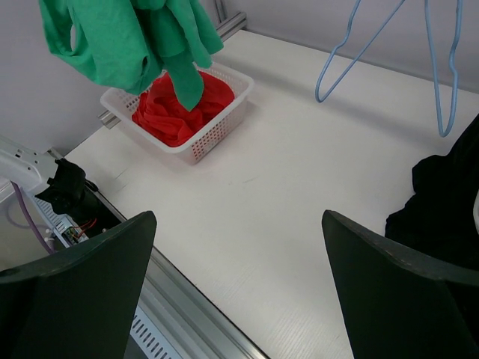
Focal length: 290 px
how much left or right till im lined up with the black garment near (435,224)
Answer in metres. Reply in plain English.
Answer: Taken left-right from the claw, the black garment near (435,224) is located 0.296 metres right.
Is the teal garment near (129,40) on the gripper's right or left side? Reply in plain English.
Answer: Compared with the jaws, the teal garment near (129,40) is off to the left.
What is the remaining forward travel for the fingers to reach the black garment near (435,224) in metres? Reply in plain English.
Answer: For the fingertips to be even with the black garment near (435,224), the arm must advance 0.149 metres.
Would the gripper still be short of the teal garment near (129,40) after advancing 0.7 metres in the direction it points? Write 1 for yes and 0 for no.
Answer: 0
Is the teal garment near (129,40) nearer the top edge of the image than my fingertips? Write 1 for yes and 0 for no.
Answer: 1.
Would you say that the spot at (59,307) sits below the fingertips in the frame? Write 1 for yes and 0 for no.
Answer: 1.
